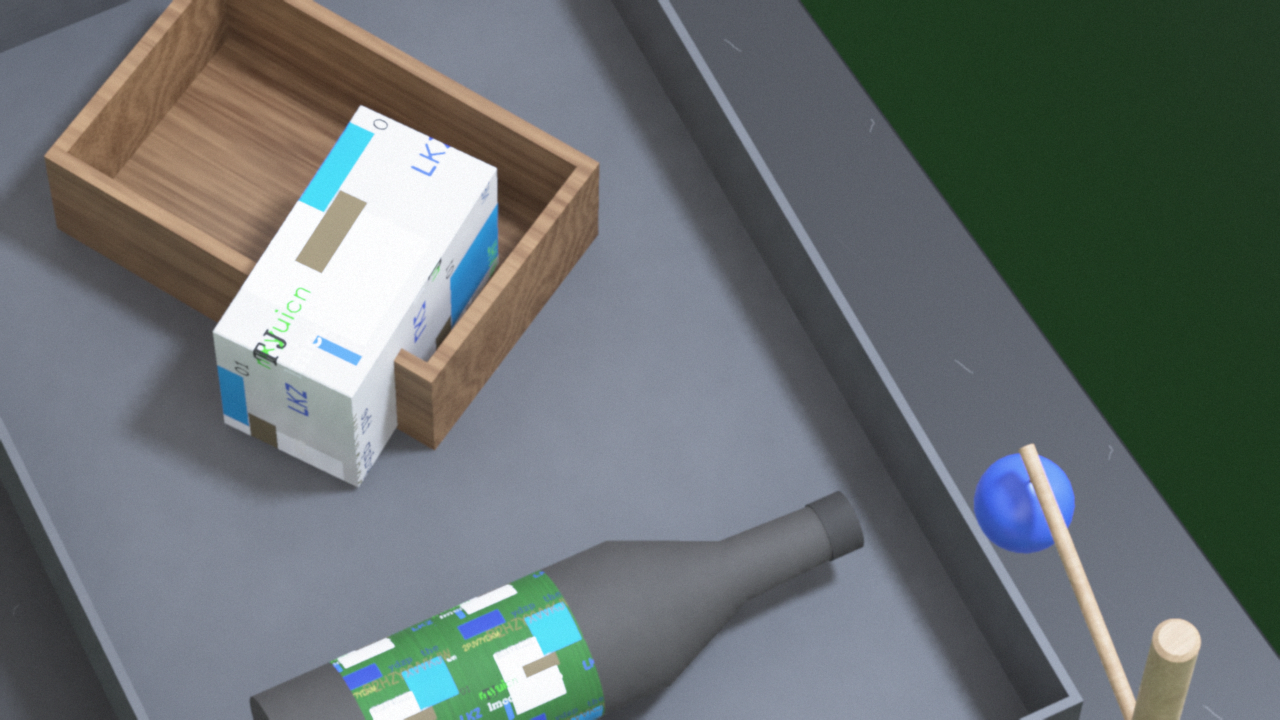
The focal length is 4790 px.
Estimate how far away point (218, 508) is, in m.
2.358
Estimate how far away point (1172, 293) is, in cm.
283.6
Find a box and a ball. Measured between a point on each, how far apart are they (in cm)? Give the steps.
Box: at (356, 293), depth ≈ 230.5 cm
Ball: at (1019, 505), depth ≈ 188.4 cm
Difference in the image plane ≈ 29.9 cm
Depth difference = 230.5 - 188.4 = 42.1 cm
Total distance = √(difference in the image plane² + depth difference²) = √(29.9² + 42.1²) = 51.6 cm
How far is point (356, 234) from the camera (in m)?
2.320
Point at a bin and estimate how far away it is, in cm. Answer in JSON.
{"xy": [256, 140], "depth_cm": 245.6}
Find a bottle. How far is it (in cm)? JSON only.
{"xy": [569, 630], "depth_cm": 224.7}
